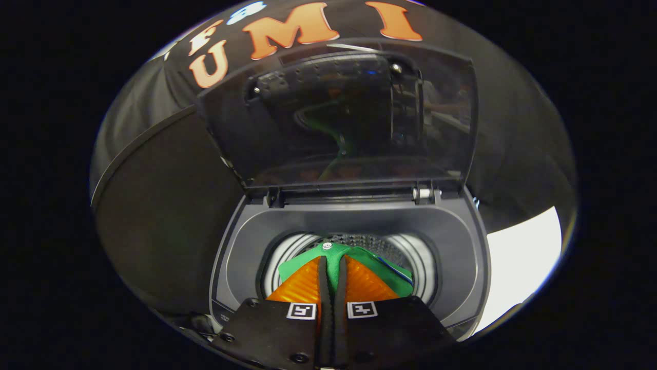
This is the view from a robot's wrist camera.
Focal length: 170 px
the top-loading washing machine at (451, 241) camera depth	17.3 centimetres
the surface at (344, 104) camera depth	17.8 centimetres
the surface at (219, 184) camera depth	25.9 centimetres
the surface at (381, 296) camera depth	7.9 centimetres
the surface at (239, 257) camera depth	20.8 centimetres
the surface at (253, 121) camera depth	20.2 centimetres
